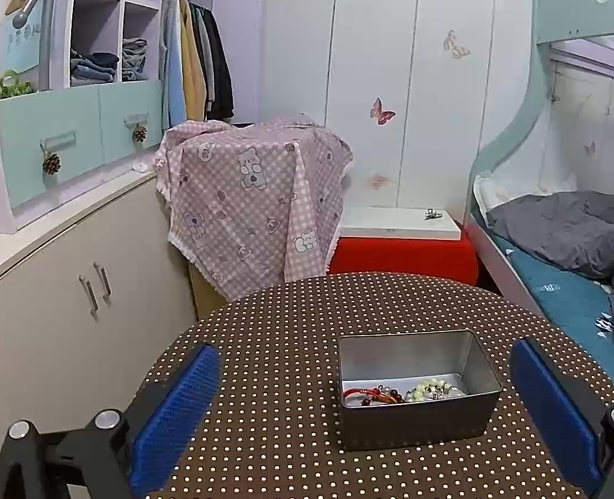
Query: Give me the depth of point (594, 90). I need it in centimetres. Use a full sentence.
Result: The distance from the camera to point (594, 90) is 136.8 centimetres.
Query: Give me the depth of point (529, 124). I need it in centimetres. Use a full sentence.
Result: The distance from the camera to point (529, 124) is 152.1 centimetres.
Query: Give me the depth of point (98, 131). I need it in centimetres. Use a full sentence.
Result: The distance from the camera to point (98, 131) is 87.8 centimetres.
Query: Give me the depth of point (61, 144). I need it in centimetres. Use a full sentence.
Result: The distance from the camera to point (61, 144) is 74.2 centimetres.
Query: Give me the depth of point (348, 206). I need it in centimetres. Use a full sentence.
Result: The distance from the camera to point (348, 206) is 186.2 centimetres.
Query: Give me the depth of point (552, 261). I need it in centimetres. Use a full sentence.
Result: The distance from the camera to point (552, 261) is 113.7 centimetres.
